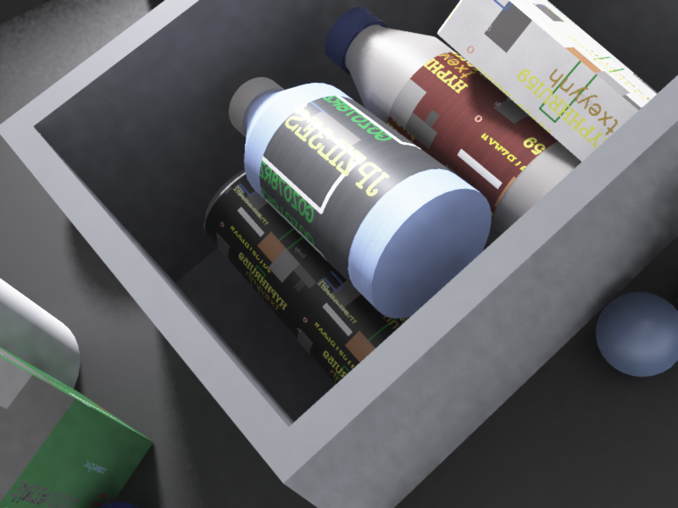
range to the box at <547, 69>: 306mm
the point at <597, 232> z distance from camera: 304mm
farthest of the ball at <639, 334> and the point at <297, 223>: The ball at <639, 334>
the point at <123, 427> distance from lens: 400mm
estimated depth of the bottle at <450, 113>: 331mm
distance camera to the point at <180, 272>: 470mm
